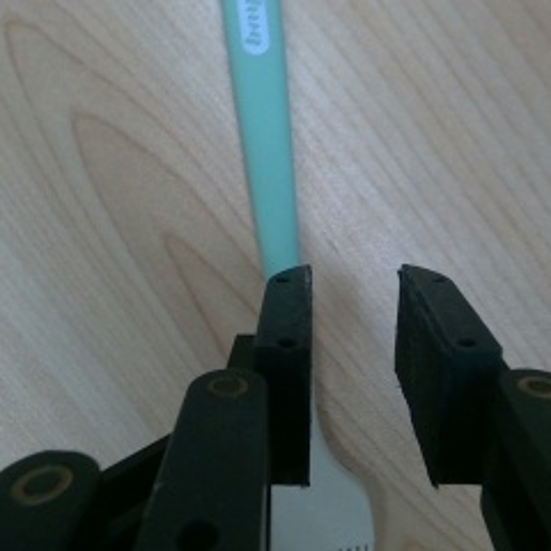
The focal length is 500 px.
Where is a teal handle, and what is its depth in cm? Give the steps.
Location: (265, 120)
Endpoints: (241, 139), (289, 135)
Size in pixels = √((289 − 241)² + (139 − 135)²) = 48 px
Real size ≈ 1.3 cm
Depth = focal length × real size ÷ size in pixels = 500 × 1.3 ÷ 48 = 13.5 cm
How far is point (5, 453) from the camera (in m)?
0.132
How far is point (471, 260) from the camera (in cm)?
14.1
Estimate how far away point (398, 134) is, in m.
0.137
